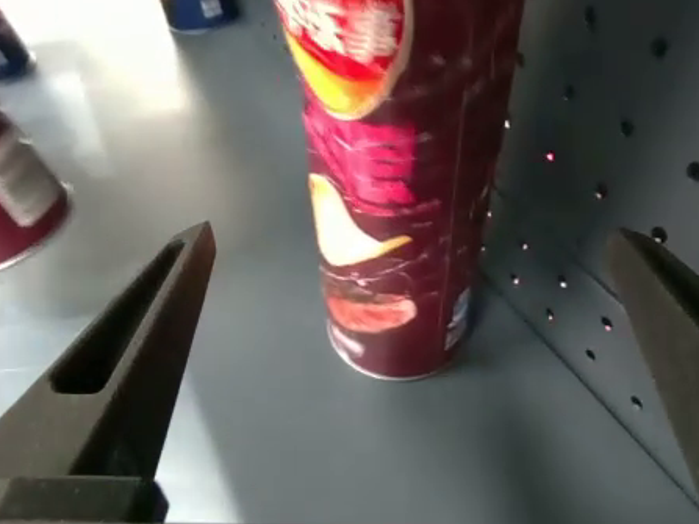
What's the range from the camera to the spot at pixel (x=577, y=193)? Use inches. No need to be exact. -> About 7 in from the camera.
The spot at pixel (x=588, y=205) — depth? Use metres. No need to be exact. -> Around 0.18 m.
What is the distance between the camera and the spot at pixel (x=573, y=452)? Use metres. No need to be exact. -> Maybe 0.21 m.
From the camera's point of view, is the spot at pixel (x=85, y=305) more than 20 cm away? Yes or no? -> yes
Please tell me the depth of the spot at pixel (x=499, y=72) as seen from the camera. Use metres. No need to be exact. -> The camera is 0.13 m from the spot at pixel (x=499, y=72).
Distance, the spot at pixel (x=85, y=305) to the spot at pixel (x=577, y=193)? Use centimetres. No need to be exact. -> About 25 cm, straight-line.
